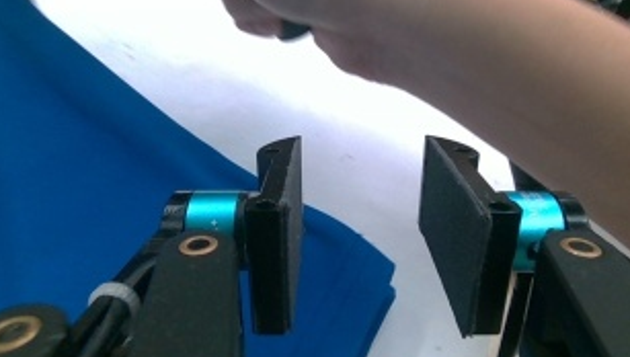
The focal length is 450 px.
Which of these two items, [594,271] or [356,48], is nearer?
[594,271]

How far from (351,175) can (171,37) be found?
0.149m

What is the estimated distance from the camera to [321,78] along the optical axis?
30.1 centimetres

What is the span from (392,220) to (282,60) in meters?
0.141

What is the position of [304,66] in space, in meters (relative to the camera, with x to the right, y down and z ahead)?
(-0.007, -0.077, 0.306)

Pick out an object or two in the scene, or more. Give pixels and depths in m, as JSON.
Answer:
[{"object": "blue cloth", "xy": [13, 181], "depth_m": 0.178}]

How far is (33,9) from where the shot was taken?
0.253 metres

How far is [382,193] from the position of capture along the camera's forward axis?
0.240 metres

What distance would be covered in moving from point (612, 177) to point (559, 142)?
21mm

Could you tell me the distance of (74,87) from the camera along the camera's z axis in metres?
0.219

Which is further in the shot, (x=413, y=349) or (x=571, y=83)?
(x=413, y=349)

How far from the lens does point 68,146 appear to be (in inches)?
7.68

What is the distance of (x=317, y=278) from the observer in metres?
0.186

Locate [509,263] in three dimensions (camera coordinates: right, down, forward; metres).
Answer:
(0.035, 0.015, 0.079)

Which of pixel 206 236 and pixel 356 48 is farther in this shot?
pixel 356 48

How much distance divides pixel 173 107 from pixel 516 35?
0.564ft

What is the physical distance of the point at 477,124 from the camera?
0.175 meters

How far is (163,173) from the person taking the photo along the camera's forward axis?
19.9 centimetres
